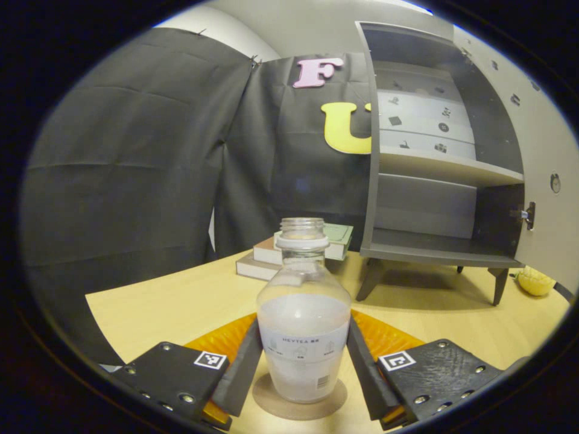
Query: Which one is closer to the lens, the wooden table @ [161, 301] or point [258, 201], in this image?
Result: The wooden table @ [161, 301], it seems.
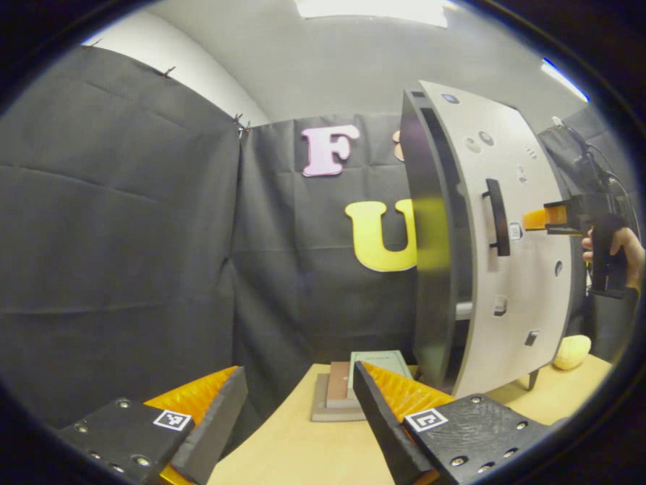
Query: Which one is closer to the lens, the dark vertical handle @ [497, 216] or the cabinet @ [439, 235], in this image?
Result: The dark vertical handle, it seems.
